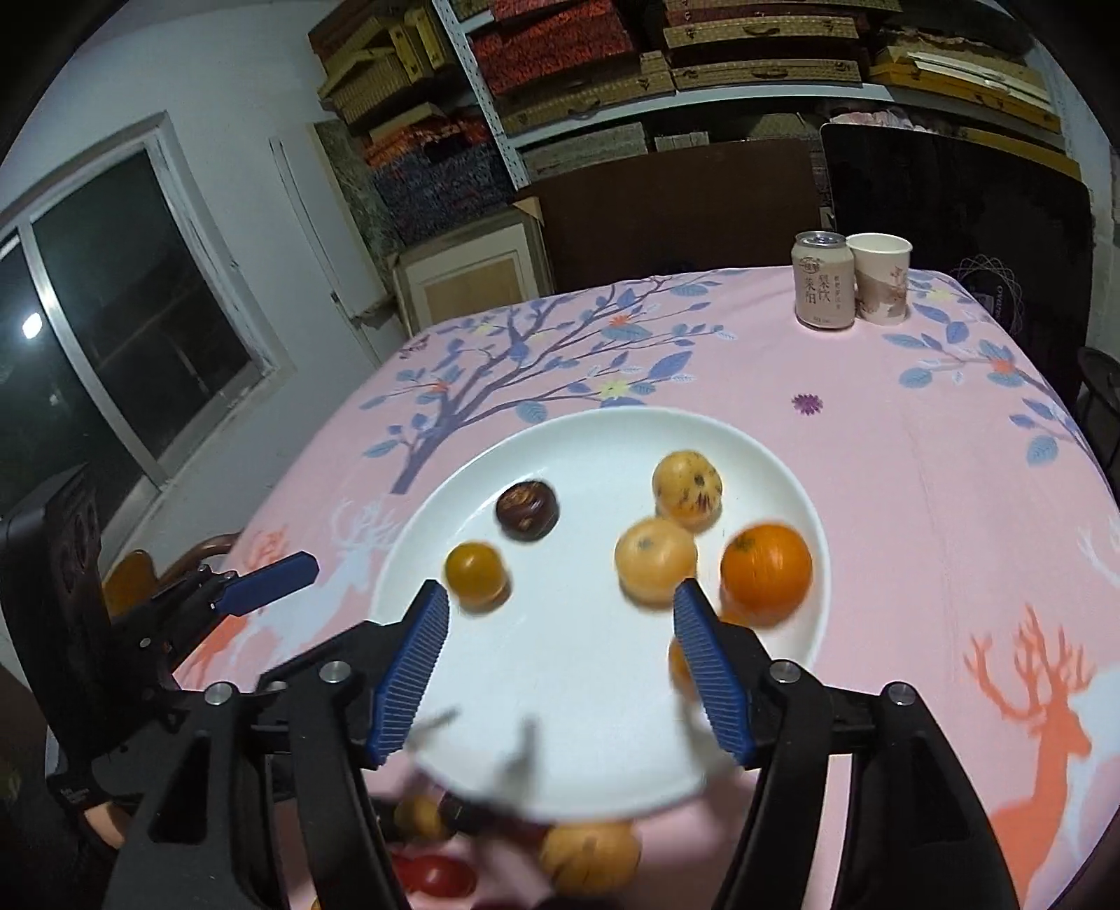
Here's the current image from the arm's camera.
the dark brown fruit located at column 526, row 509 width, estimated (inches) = 1.6
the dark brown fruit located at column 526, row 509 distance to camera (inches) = 10.7
